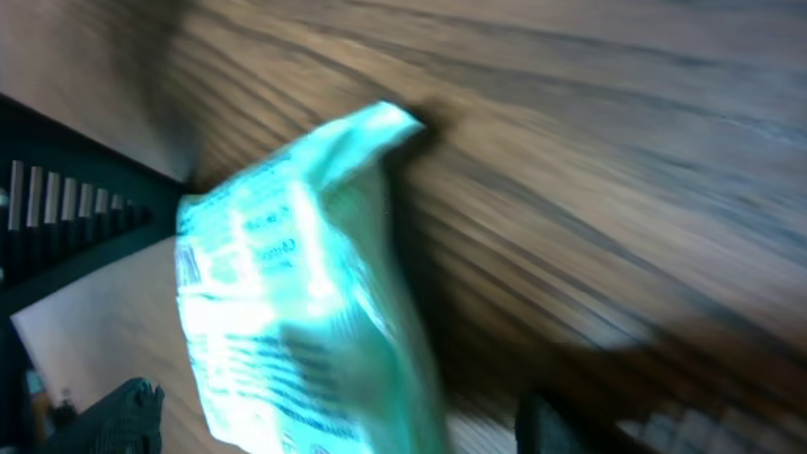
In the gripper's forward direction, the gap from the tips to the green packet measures 1.2 centimeters.
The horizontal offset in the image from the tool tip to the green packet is 0.8 centimeters left.
